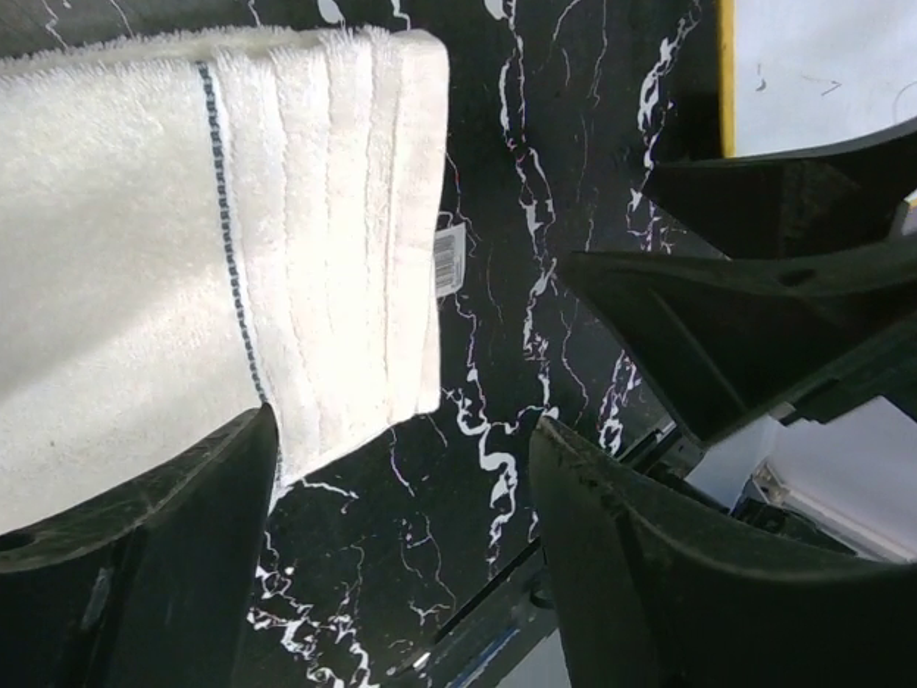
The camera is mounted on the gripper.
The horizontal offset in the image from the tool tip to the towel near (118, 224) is 7.0 cm left.
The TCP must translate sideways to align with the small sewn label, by 2.0 cm right.
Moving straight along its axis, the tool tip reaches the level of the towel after 4.0 cm.
